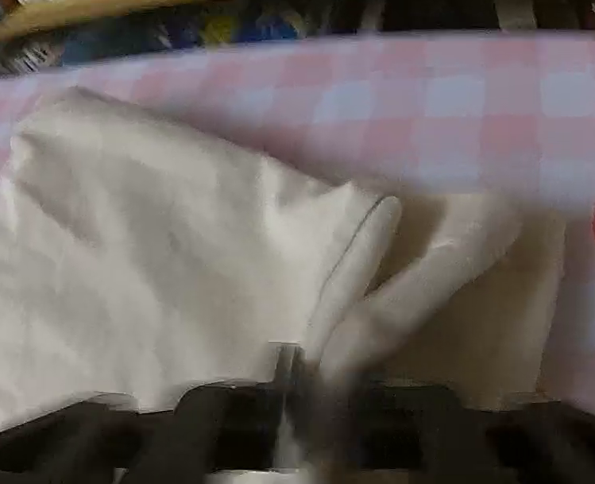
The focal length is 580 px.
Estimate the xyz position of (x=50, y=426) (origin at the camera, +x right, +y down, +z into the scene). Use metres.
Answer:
(-0.037, 0.028, 0.081)

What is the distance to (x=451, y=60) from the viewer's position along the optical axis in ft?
1.04

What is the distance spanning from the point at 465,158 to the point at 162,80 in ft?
0.77

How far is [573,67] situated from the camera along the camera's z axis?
0.28 metres

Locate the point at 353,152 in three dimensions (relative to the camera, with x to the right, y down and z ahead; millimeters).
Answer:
(28, -45, 292)

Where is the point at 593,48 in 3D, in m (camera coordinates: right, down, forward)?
(0.166, -0.107, 0.290)

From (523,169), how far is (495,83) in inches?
2.72

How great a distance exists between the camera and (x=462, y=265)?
16.5 centimetres

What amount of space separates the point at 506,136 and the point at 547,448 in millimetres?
219

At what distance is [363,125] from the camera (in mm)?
303

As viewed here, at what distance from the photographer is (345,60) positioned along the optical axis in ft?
1.14

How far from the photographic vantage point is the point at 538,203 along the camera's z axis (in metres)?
0.23

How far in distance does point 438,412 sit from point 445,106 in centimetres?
23.5

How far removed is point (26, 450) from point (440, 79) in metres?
0.29

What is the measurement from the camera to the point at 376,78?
328 mm

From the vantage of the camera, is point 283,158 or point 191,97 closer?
point 283,158

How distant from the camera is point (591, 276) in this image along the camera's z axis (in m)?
0.20

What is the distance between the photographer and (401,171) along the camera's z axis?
272 mm

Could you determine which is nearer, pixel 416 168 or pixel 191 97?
pixel 416 168

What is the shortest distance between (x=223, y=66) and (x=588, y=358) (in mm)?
301
